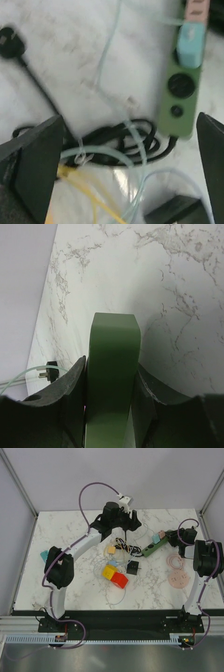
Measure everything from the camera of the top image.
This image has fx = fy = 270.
how much further does the gripper need to advance to be level with the light blue plug at pixel column 189, row 43
a) 30 cm
b) 16 cm
Answer: b
The loose black plug at pixel column 5, row 41: how far in front of the fingers, along the direction the hand points?
a) 16 cm
b) 9 cm
Answer: a
Teleop check — nudging the hand 40 cm forward, would it still be short of the pink plug at pixel column 198, row 5?
a) Yes
b) No
Answer: b
The pink plug at pixel column 198, row 5, left of the hand or right of it?
a) left
b) right
Answer: b
Give the horizontal offset in the image from the fingertips to the light blue plug at pixel column 189, row 43.
a) left 7 cm
b) right 7 cm
Answer: b
How far should the hand move laterally to line up with the loose black plug at pixel column 5, row 41?
a) left 15 cm
b) right 15 cm
Answer: a
